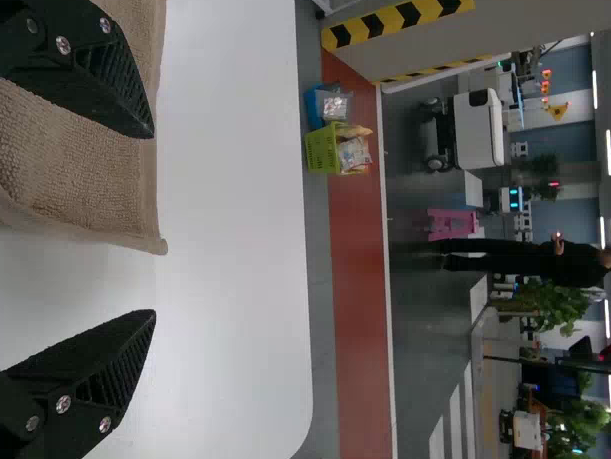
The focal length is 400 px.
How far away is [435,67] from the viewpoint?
2.542m

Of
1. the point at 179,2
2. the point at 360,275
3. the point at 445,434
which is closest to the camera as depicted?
the point at 179,2

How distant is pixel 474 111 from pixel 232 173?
3925 mm

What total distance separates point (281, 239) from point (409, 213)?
3.252m

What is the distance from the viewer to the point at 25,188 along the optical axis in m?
0.197

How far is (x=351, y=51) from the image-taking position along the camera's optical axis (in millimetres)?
2271

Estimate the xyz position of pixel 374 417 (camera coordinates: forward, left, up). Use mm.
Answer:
(2656, -463, -1266)

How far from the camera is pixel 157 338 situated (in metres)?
0.266

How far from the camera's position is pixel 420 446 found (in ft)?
11.612

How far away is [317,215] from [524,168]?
38.640 feet

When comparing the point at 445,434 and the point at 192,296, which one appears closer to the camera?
the point at 192,296

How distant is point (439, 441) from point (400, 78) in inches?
142.16

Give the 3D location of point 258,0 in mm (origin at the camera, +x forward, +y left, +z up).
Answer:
(375, 46, 223)

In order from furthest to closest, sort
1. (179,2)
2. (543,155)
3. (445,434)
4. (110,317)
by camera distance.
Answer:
(543,155)
(445,434)
(179,2)
(110,317)

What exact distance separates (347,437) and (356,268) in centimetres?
98.6

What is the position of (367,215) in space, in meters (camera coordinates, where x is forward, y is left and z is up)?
(2.674, -0.419, 0.096)

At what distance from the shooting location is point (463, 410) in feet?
17.154

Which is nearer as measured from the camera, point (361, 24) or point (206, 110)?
point (206, 110)

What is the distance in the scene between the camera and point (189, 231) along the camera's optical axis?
0.964 feet

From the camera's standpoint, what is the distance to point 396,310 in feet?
10.194

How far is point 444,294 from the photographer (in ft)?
15.023

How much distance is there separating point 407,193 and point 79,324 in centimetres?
345.1

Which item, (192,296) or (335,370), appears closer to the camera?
(192,296)
